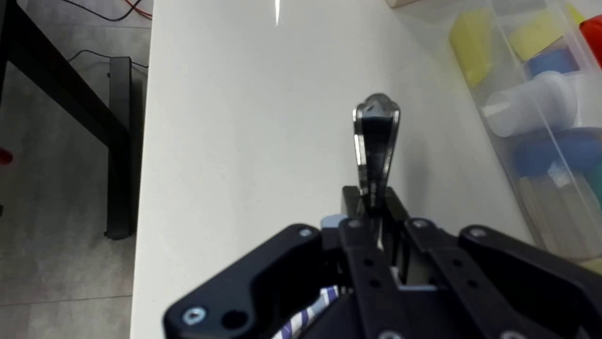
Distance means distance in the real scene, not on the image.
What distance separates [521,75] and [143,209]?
287mm

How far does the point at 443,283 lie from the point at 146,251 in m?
0.20

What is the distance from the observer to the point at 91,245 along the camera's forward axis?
1024mm

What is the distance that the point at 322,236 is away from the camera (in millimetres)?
129

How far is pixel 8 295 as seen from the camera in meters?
0.96

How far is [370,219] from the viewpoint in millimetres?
161

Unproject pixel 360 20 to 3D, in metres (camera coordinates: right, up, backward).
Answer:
(0.052, 0.139, -0.320)

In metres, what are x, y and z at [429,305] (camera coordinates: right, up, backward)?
(0.033, -0.035, -0.090)

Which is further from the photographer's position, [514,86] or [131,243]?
[131,243]

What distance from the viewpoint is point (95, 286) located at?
3.273 feet

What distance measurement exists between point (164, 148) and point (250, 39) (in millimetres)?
119

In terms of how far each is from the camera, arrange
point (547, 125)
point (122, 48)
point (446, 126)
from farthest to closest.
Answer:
point (122, 48) > point (446, 126) > point (547, 125)

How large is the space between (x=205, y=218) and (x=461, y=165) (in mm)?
211

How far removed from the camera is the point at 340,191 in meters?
0.27

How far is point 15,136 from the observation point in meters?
1.08

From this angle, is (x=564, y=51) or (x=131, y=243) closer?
(x=564, y=51)

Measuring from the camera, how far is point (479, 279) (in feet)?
0.30

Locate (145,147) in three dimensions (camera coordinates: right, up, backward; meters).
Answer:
(-0.117, 0.018, -0.256)

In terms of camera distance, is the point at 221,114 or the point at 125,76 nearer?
the point at 221,114

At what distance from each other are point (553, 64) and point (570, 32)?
2.6 cm

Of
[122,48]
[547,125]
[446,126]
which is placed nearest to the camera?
[547,125]

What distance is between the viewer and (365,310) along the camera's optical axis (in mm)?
76

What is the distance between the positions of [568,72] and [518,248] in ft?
0.52
